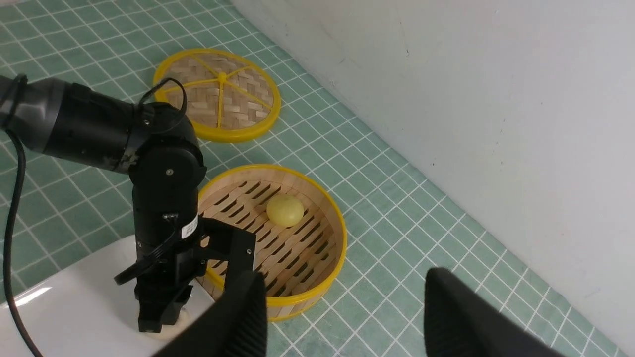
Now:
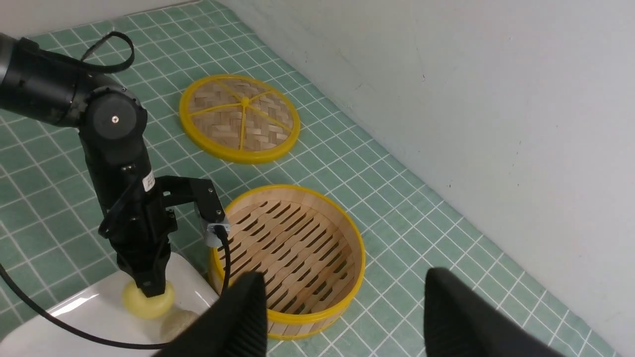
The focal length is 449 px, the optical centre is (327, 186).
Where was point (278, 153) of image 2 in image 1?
[257, 132]
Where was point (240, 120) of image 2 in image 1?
[217, 96]
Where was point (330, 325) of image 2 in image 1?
[311, 306]
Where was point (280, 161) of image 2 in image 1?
[259, 139]
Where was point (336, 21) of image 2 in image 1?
out of view
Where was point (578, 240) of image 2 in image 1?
[560, 218]
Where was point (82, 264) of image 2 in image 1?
[53, 249]
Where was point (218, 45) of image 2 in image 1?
[194, 17]
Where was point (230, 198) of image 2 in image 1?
[208, 178]
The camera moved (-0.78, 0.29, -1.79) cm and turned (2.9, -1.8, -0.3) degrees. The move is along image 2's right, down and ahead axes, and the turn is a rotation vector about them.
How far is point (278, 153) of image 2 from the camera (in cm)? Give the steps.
In image 1: (257, 132)
Lens distortion: small
With the camera's turn undone = (257, 132) rotated by (-2.9, 1.8, 0.3) degrees = (272, 155)
Disparity in x = 272 − 278 = -6 px, too small to triangulate
Estimated depth ≈ 82.9 cm
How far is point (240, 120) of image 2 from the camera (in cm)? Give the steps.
In image 1: (217, 96)
Lens distortion: small
With the camera's turn undone = (217, 96) rotated by (-2.9, 1.8, 0.3) degrees = (233, 119)
Disparity in x = 233 − 240 = -7 px, too small to triangulate
Estimated depth ≈ 83.6 cm
